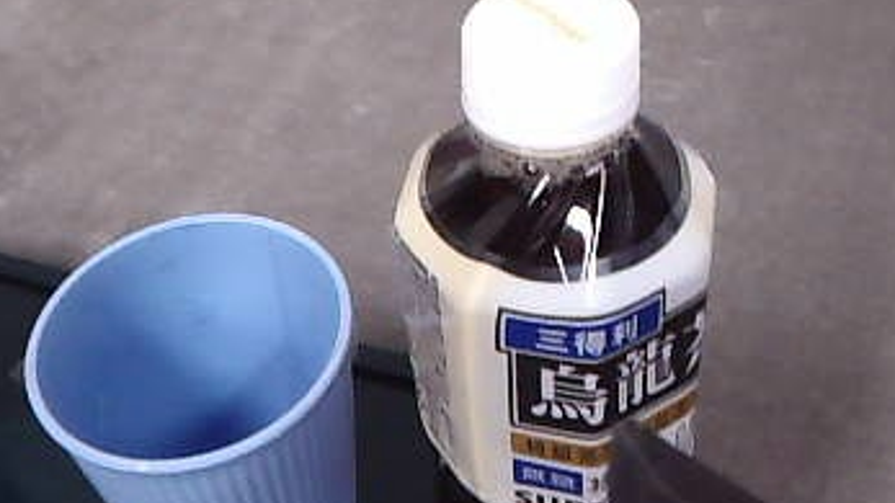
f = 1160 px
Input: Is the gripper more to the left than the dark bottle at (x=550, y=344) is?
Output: yes
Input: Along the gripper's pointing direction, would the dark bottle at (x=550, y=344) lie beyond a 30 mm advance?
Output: yes
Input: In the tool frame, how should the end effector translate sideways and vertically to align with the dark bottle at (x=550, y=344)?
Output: 47 mm right and 31 mm down
